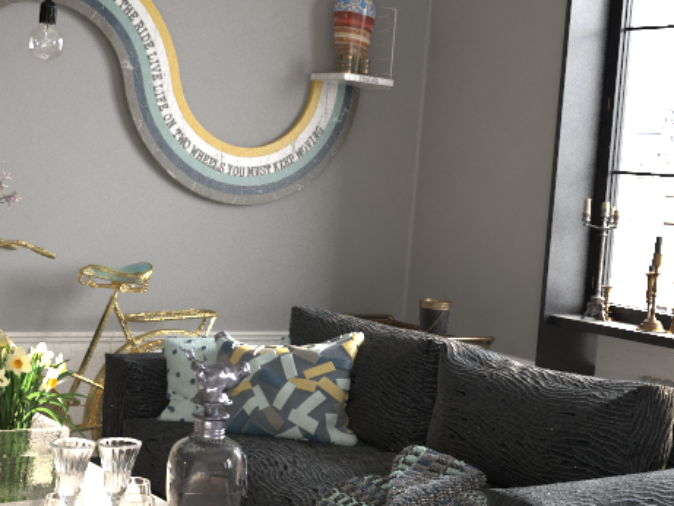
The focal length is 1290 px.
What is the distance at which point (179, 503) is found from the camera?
251 cm

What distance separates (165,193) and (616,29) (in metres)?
1.94

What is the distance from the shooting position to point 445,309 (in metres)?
5.25

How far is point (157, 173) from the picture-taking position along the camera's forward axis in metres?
5.26

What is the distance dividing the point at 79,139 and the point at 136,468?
140 cm

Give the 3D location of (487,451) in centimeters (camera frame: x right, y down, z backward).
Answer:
(43, 57, -371)

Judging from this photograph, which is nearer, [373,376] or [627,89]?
[373,376]

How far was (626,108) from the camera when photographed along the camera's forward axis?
17.6ft

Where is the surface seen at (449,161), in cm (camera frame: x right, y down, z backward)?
(50, -41, -577)

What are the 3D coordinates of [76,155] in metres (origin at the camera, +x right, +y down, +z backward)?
(-0.99, -0.37, -5.07)

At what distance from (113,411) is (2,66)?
4.40 feet

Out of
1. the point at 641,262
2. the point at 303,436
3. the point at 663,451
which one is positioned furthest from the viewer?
the point at 641,262

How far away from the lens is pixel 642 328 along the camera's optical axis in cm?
481

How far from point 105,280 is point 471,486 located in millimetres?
2189

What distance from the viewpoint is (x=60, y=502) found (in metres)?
2.62

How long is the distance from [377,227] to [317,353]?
1.65 m

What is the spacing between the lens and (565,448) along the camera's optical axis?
3482 mm

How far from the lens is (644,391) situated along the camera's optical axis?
341cm

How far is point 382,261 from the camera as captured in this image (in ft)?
19.4

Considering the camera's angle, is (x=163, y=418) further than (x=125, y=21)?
No

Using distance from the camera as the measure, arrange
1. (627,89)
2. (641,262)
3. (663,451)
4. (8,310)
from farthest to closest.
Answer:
(641,262), (627,89), (8,310), (663,451)

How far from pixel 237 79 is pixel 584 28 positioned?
56.8 inches

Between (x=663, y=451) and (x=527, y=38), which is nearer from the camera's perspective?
(x=663, y=451)
